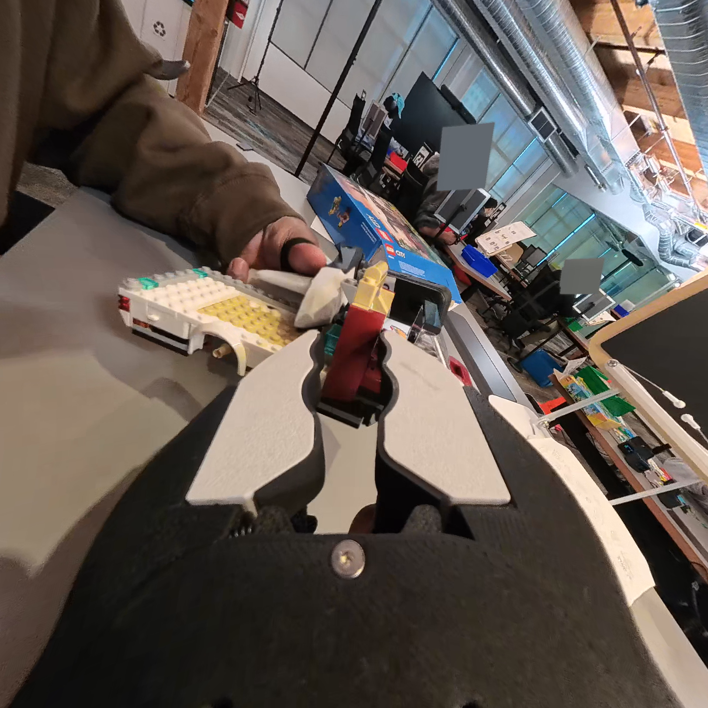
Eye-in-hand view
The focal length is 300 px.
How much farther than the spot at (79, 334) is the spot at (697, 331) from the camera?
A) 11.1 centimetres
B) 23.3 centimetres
B
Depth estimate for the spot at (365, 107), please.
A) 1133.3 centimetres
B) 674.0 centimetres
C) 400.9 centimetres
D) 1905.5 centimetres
C
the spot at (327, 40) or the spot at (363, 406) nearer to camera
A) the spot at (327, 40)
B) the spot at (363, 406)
B
